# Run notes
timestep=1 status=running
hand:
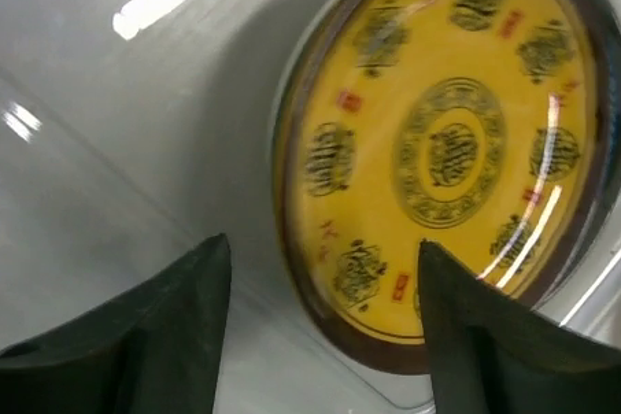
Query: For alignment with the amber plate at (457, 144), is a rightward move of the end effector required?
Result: Yes
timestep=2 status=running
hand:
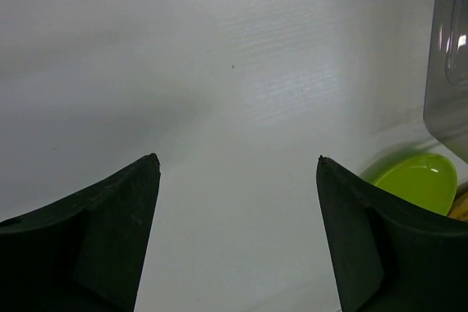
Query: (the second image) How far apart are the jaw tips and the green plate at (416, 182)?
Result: Approx. 283 mm
